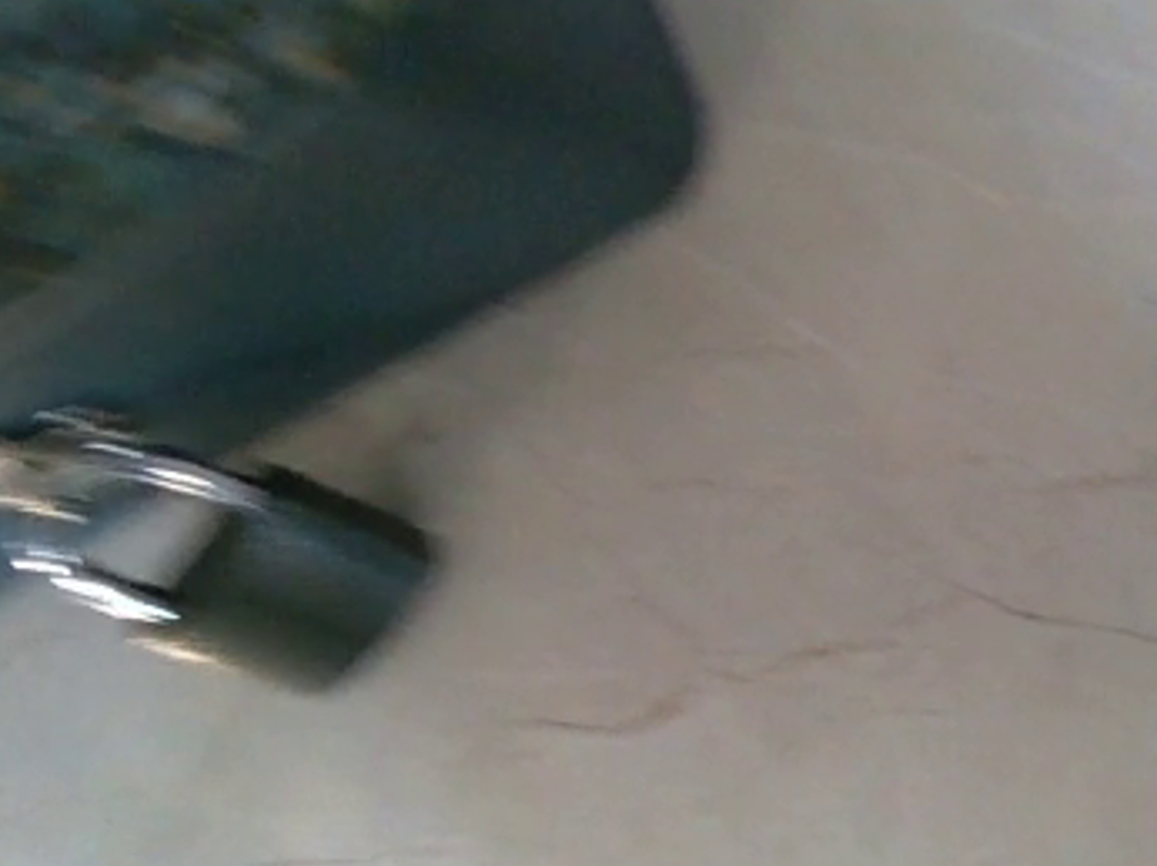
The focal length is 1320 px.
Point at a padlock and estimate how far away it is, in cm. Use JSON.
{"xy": [302, 573], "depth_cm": 17.5}
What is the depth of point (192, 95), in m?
0.111
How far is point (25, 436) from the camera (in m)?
0.147
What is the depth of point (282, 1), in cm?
10.7
